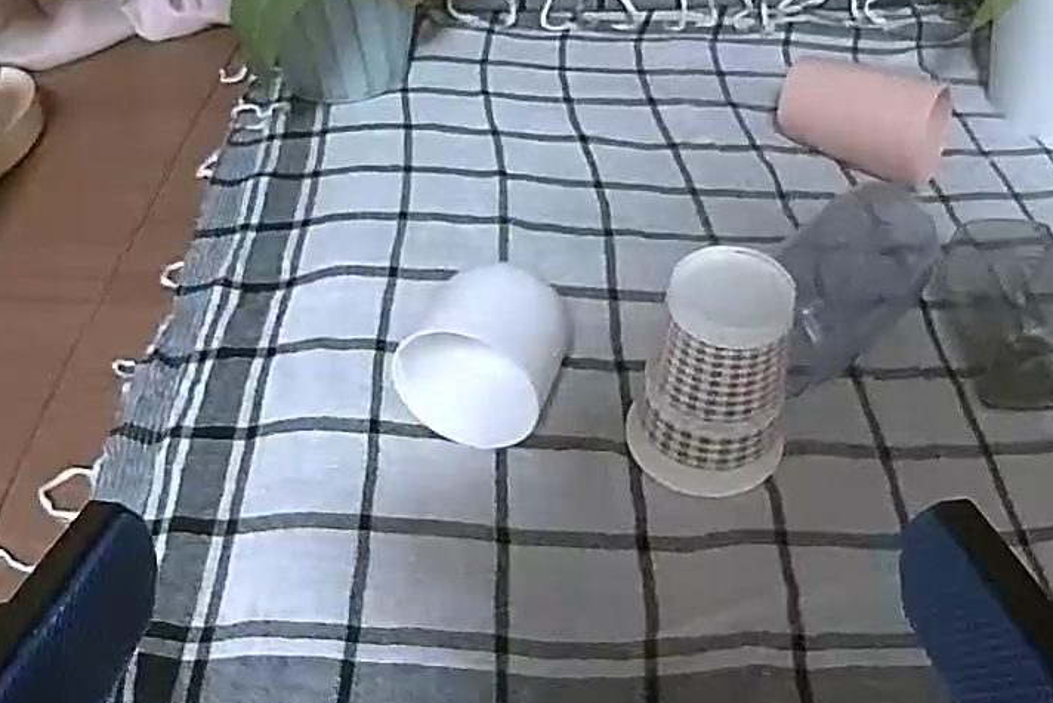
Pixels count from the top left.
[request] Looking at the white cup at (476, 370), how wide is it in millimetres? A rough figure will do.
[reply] 63
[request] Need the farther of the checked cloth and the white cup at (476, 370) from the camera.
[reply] white cup
